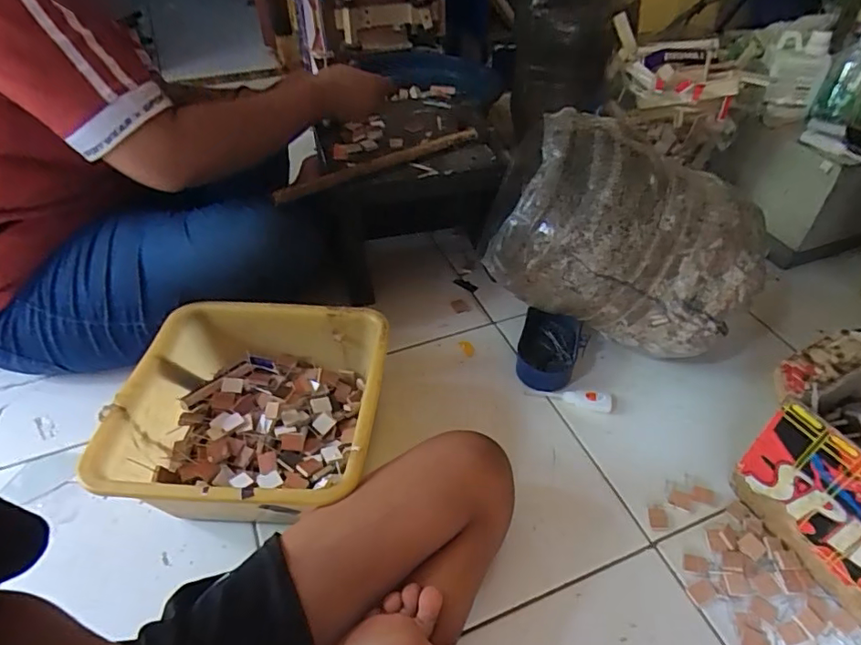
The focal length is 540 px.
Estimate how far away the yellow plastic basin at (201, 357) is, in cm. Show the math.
Edge pixels: (100, 413), (376, 413)
Physical size ≈ 31.8 cm
Apparent size = 376 - 100 = 276 px
Distance from the camera = focal length · physical size / apparent size = 540 · 31.8 / 276 = 62.2 cm
